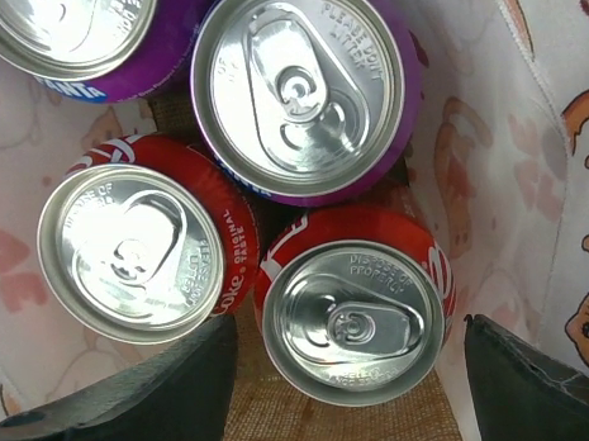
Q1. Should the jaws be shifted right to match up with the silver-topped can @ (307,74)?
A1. no

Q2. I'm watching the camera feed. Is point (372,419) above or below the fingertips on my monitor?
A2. below

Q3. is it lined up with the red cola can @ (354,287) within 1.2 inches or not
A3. yes

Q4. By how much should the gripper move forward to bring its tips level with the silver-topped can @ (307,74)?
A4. around 1.4 inches

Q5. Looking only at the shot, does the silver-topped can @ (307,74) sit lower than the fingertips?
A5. no

